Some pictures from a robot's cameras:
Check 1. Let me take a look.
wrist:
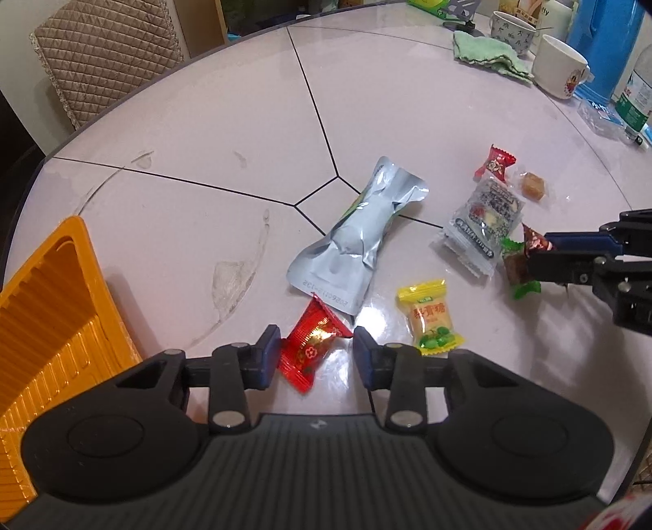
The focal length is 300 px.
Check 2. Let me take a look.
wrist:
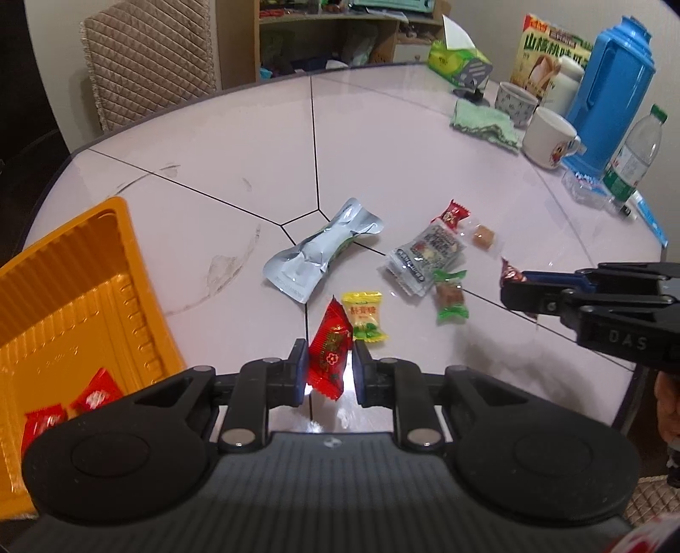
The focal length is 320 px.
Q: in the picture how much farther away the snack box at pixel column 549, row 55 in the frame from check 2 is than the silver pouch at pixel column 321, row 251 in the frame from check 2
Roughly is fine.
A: Approx. 20 centimeters
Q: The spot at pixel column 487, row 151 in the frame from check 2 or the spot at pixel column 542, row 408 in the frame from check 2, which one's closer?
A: The spot at pixel column 542, row 408 in the frame from check 2
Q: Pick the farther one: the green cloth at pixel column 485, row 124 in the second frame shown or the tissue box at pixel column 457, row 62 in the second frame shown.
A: The tissue box
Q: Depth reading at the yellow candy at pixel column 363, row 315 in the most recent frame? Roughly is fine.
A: Approx. 24 centimeters
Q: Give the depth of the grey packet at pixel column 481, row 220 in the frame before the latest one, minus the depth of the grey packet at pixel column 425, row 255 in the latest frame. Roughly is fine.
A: -9 centimeters
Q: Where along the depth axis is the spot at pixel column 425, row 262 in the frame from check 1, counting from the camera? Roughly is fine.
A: Approx. 20 centimeters
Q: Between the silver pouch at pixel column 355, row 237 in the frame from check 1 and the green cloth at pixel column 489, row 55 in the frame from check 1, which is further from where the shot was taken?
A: The green cloth
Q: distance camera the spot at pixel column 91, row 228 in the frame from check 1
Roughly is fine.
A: Approx. 23 centimeters
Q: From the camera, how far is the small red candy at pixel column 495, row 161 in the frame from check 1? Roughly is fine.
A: Approx. 22 centimeters
